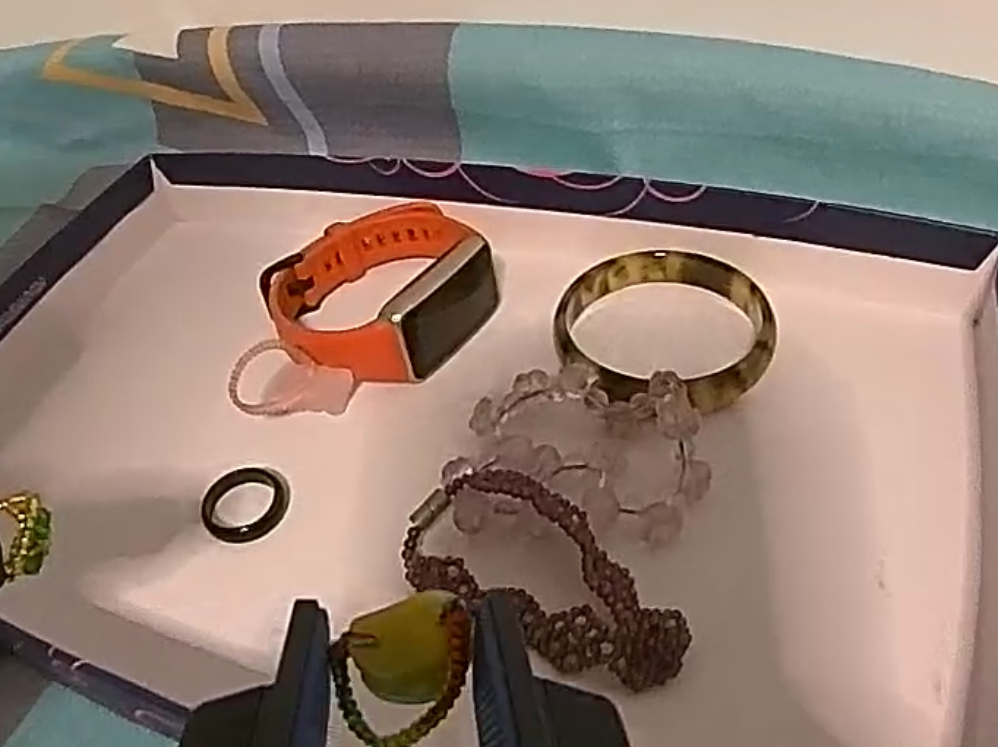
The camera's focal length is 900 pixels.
When a scanner sweeps this picture from top to bottom, does it reach the orange smartwatch earlier than the yellow pendant?
=> yes
Suppose a person claims the yellow pendant is closer to the lens than the orange smartwatch. Is that person wrong or right?
=> right
